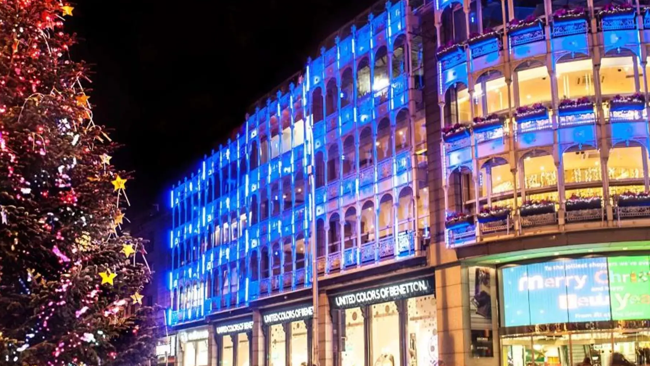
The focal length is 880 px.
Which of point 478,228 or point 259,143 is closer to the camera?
point 478,228

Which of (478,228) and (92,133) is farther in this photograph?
(478,228)

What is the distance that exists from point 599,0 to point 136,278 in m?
21.5

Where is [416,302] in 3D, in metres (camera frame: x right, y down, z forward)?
(3.55, 4.62, 34.22)

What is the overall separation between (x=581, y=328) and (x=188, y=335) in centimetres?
3868

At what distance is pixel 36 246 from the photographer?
14.9 meters

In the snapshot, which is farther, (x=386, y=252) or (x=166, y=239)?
(x=166, y=239)

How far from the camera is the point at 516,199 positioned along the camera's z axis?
96.4 ft

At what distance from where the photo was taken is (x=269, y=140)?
1908 inches

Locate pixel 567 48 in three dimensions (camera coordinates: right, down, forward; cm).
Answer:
(811, -450, 2929)

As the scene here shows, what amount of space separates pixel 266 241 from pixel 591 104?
76.5 feet

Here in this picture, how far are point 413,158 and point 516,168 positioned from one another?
5.39 metres

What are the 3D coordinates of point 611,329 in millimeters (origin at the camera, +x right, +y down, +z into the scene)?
(9327, 4781, 28802)

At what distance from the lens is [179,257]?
218ft

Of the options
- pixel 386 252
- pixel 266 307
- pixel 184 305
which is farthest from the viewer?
pixel 184 305

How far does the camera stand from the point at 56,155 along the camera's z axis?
50.0 feet

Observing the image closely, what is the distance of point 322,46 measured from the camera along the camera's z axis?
136 ft

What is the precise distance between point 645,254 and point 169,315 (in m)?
44.3

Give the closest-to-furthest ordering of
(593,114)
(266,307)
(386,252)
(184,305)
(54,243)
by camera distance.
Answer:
(54,243)
(593,114)
(386,252)
(266,307)
(184,305)

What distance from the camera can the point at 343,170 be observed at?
39.0 metres

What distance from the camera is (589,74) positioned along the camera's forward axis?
29572 millimetres

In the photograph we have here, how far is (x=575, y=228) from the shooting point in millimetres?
28034

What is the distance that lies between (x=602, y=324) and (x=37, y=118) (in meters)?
20.5
